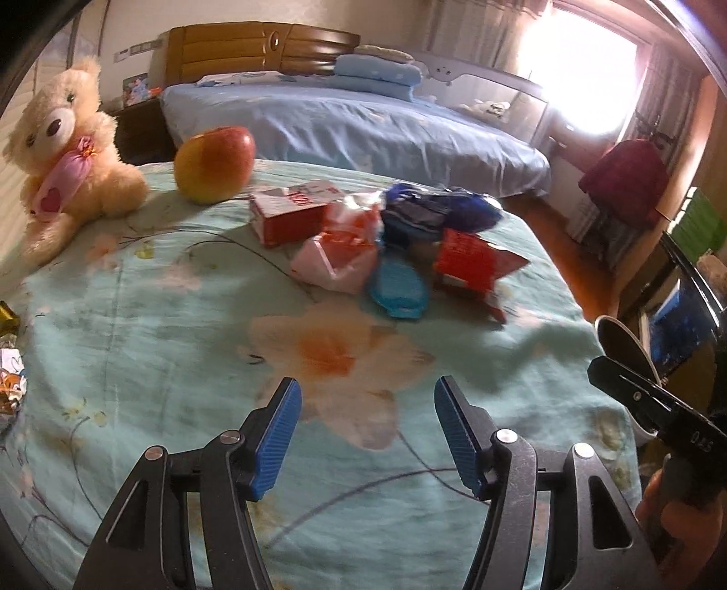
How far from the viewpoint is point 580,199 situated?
1.755 m

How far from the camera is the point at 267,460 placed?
0.238 ft

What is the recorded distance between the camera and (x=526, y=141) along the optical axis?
1.356 m

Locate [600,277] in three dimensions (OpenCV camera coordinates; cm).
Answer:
(169.9, -24.7, 152.1)

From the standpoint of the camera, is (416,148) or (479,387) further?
(416,148)

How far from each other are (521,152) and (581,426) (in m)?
1.313

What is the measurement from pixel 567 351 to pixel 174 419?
303mm

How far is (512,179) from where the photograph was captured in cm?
98.6

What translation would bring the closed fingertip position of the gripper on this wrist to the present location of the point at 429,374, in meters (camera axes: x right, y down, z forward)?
(0.038, 0.005, 0.038)

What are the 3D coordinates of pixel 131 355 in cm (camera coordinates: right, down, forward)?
(-15.0, 2.8, 12.9)

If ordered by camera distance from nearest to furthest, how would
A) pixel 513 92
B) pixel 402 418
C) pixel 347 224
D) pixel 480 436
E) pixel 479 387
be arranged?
pixel 480 436, pixel 402 418, pixel 479 387, pixel 347 224, pixel 513 92

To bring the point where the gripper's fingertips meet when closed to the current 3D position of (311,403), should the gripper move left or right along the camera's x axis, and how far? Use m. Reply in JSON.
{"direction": "left", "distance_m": 0.030}

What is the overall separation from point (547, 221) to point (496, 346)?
89.49 inches

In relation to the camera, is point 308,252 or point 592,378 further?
point 308,252

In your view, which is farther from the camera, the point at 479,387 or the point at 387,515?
the point at 479,387

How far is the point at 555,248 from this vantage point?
154.7 cm

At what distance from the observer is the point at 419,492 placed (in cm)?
12.0

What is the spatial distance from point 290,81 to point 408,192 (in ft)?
6.099

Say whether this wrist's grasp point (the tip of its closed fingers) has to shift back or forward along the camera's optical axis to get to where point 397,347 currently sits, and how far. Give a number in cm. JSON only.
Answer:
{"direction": "forward", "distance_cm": 4.6}

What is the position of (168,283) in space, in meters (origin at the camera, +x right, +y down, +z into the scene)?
(-0.149, -0.020, 0.171)

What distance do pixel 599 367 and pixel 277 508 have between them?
0.614 ft

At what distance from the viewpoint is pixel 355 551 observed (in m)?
0.095

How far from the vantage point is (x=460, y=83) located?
1464 mm

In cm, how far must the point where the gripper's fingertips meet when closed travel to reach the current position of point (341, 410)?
2.7

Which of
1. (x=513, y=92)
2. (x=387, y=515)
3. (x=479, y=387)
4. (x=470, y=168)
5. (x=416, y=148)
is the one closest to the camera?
(x=387, y=515)

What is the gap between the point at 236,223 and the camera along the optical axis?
230mm

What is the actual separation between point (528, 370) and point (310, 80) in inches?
84.58
